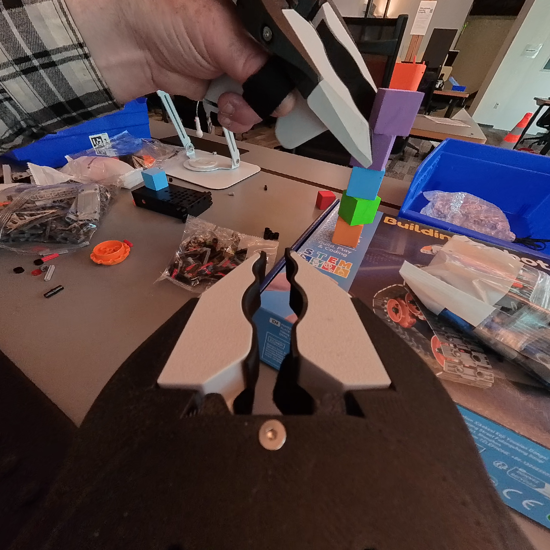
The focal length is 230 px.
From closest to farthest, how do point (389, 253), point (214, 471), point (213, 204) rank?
point (214, 471)
point (389, 253)
point (213, 204)

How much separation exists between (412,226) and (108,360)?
0.341 metres

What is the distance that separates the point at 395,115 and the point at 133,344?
0.897 ft

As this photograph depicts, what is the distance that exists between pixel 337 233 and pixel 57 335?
0.273m

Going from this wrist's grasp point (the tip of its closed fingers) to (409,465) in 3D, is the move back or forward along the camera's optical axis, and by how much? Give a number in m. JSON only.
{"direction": "back", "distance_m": 0.107}

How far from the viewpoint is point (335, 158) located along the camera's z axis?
1.404m

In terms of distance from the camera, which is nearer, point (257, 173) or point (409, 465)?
point (409, 465)

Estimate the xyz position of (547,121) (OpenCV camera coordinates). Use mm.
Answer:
(4415, -2489, 3737)

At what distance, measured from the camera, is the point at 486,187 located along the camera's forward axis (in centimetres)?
46.0

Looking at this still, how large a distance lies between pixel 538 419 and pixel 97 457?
0.654 ft

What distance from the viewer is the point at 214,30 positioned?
14.3cm

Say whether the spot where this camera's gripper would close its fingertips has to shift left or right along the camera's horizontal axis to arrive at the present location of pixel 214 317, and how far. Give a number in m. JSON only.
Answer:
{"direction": "left", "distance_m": 0.023}

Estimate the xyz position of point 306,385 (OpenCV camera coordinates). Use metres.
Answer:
(0.010, 0.035, 0.073)

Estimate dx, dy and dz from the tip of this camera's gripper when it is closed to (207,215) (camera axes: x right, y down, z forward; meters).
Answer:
(-0.110, -0.082, 0.222)

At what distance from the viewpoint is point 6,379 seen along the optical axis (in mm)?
161

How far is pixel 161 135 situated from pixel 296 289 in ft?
2.695

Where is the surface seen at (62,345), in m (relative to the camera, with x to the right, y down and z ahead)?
(-0.182, 0.060, 0.198)

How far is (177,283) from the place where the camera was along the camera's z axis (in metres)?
0.243

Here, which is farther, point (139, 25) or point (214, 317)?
point (139, 25)

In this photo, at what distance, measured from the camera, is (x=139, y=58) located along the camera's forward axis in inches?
6.69

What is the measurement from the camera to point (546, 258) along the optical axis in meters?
0.253

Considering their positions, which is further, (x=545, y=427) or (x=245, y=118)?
(x=245, y=118)

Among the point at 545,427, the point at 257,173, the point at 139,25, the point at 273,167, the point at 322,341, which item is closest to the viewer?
the point at 322,341

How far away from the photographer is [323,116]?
150mm

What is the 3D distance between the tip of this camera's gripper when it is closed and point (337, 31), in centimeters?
16.4

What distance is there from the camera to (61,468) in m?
0.126

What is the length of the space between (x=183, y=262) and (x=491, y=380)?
286 mm
